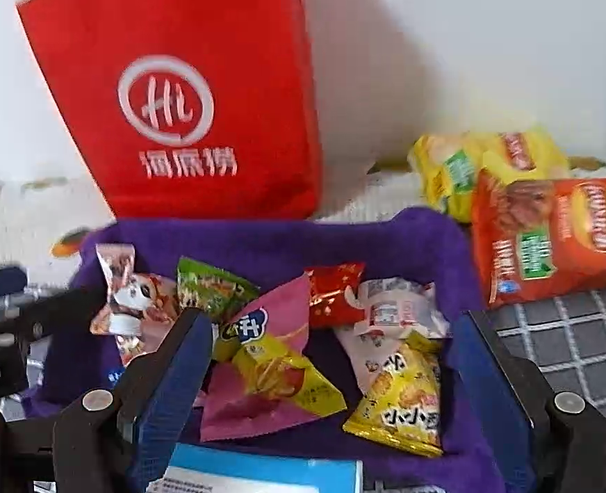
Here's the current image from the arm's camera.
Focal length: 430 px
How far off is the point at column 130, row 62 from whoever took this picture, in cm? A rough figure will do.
29
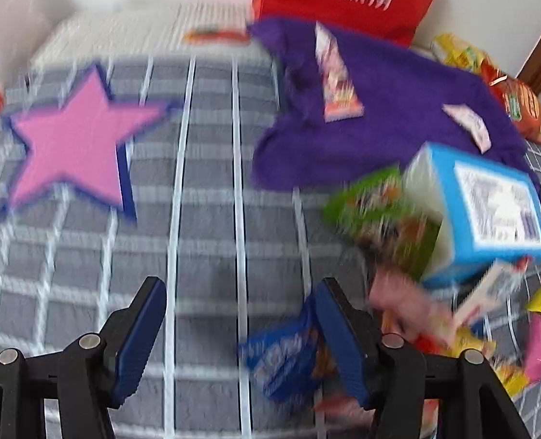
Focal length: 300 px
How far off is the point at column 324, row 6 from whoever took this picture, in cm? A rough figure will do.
30
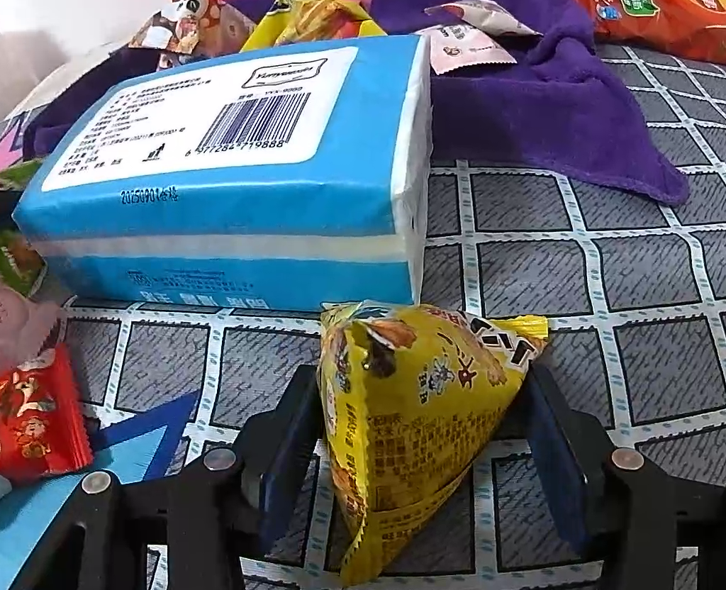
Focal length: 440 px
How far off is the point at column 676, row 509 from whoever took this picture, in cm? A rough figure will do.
5
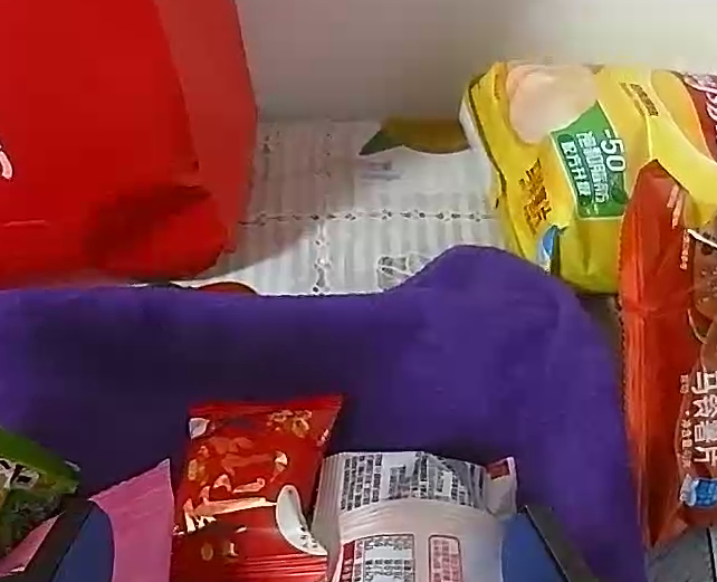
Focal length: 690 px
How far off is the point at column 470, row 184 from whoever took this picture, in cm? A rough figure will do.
32
